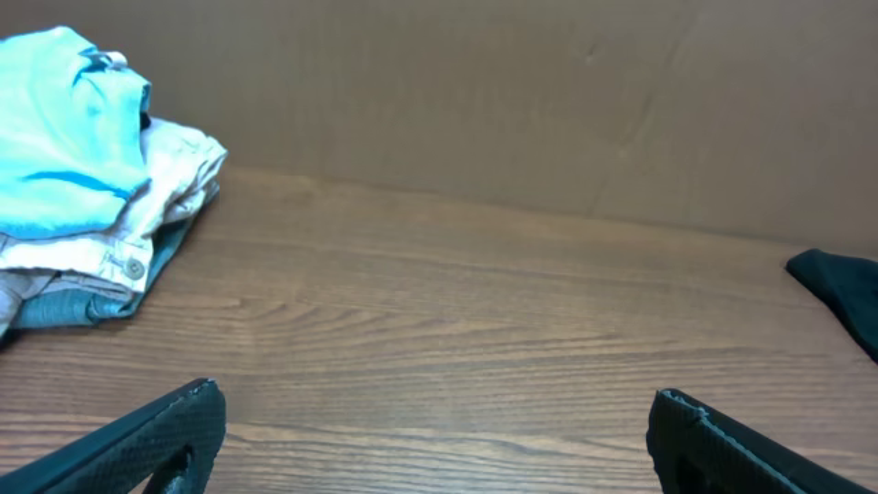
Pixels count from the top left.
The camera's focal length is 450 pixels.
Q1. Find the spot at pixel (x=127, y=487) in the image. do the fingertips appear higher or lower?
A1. Higher

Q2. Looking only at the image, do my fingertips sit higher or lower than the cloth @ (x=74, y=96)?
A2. Lower

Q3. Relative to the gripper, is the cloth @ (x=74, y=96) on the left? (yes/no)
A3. Yes

